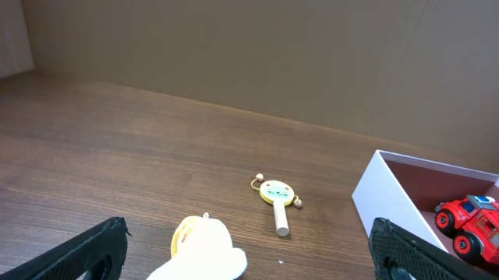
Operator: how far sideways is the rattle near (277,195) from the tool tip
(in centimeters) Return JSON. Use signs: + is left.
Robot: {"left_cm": -3.8}
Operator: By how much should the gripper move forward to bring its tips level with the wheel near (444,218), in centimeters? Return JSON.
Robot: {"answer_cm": 21.1}
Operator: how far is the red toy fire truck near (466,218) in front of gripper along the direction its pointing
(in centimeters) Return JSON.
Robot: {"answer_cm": 18.7}
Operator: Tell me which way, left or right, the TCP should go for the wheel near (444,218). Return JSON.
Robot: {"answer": "right"}
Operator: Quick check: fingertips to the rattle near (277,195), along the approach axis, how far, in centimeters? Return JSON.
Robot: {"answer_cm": 21.5}
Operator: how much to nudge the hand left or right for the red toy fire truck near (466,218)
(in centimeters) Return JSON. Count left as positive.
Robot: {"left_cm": -29.1}
